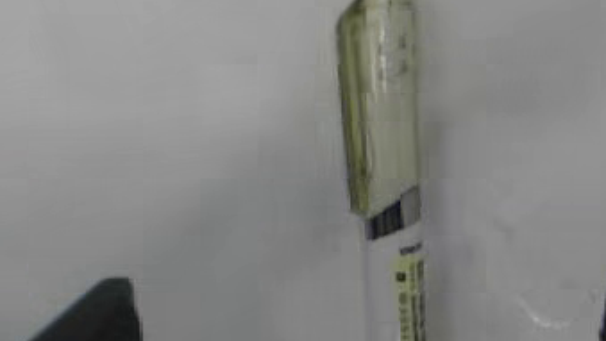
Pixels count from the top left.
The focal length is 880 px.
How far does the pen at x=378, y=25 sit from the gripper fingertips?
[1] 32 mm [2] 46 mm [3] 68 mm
3
